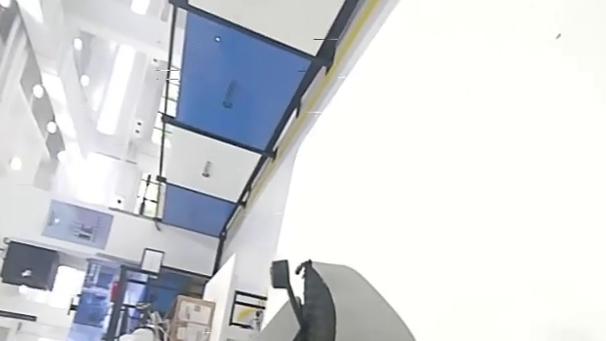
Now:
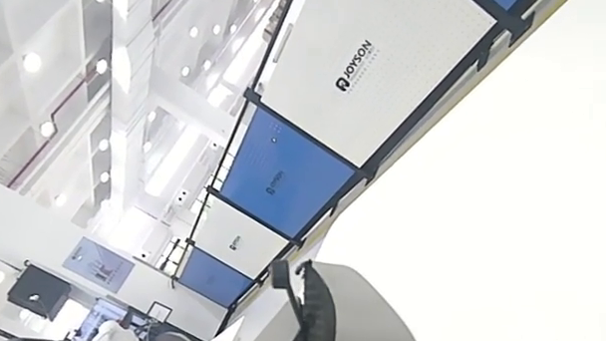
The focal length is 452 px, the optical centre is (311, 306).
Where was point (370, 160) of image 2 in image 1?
[325, 42]
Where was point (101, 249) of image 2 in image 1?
[74, 208]
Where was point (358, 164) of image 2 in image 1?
[313, 51]
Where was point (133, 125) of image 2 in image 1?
[61, 59]
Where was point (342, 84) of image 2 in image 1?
out of view
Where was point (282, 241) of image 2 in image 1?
[254, 156]
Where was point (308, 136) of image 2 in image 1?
[251, 31]
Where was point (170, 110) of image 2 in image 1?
[95, 31]
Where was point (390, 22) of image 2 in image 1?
out of view
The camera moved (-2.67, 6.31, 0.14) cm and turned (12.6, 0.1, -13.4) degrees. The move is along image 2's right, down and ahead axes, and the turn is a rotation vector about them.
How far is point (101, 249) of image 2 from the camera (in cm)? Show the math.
Match in image 1: (74, 208)
Lens distortion: small
With the camera's turn undone = (74, 208) rotated by (-12.6, -0.1, 13.4) degrees = (98, 258)
Shift in y = 258 − 249 = 9 px, too small to triangulate
Estimated depth ≈ 576.2 cm
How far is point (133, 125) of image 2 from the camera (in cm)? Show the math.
Match in image 1: (61, 59)
Lens distortion: too large to triangulate
Estimated depth ≈ 628.6 cm
